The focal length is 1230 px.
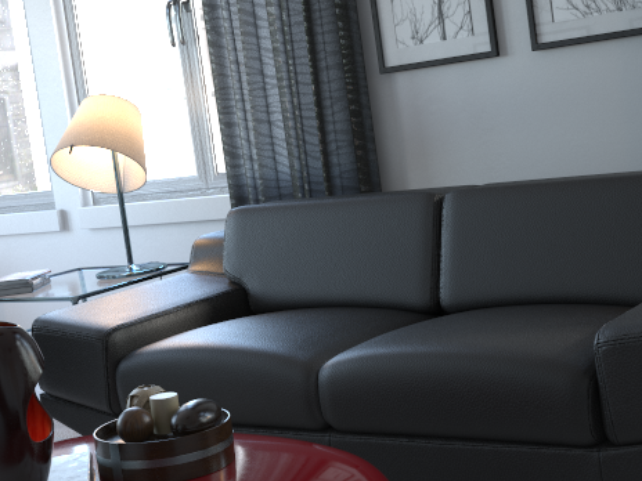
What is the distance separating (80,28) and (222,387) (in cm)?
240

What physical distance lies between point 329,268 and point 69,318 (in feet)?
2.34

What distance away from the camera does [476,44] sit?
379 centimetres

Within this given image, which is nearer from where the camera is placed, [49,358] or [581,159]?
[49,358]

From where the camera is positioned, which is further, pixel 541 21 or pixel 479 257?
pixel 541 21

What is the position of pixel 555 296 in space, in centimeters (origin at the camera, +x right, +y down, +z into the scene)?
(56, 13, 297)

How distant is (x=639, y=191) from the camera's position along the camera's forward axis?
9.45ft

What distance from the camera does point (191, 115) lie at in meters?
4.55

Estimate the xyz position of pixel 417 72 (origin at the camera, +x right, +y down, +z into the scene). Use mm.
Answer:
(309, -541, 3941)

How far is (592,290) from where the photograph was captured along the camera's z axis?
9.56ft

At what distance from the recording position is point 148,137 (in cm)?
473

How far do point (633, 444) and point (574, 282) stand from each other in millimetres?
655

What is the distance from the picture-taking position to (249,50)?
415 cm

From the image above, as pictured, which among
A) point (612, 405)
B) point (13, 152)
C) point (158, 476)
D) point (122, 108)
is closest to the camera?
point (158, 476)

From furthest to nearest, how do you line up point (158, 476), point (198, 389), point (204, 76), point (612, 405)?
point (204, 76)
point (198, 389)
point (612, 405)
point (158, 476)

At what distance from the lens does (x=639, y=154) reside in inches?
141

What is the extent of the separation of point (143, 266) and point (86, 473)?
213cm

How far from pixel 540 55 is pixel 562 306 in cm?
106

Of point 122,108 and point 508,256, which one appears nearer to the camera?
point 508,256

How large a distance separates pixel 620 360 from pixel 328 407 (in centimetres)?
69

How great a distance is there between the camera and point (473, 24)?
12.4ft

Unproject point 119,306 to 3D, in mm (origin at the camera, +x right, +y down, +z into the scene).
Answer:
(-551, 179, 3341)

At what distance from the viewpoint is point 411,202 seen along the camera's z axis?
324cm
